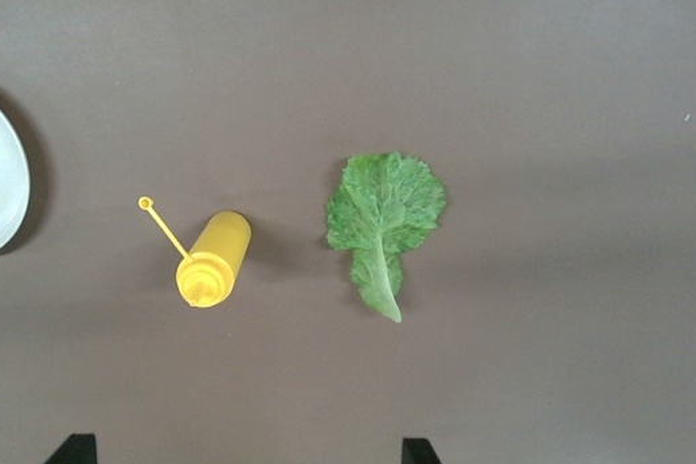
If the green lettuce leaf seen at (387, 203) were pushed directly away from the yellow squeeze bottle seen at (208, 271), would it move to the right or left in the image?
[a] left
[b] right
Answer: b
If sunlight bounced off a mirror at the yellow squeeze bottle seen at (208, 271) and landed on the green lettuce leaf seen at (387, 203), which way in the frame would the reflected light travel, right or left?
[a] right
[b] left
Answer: a
